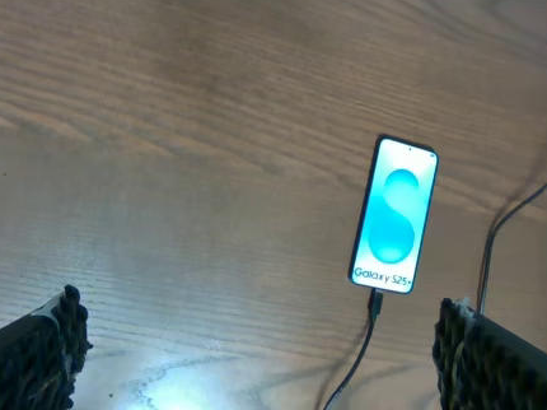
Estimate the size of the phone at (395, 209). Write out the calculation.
Real size ≈ 16.1 cm
Edge pixels: (379, 288), (409, 141)
Size in pixels = sqrt((409 - 379)^2 + (288 - 141)^2) = 150 px
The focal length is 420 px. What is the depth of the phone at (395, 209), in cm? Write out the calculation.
Depth = focal length * real size / size in pixels = 420 * 16.1 / 150 = 45.1 cm
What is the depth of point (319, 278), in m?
0.424
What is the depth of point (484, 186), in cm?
48.1
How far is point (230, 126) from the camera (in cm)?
40.3
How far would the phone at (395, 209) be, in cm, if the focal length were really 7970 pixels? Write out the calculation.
Depth = focal length * real size / size in pixels = 7970 * 16.1 / 150 = 855.4 cm
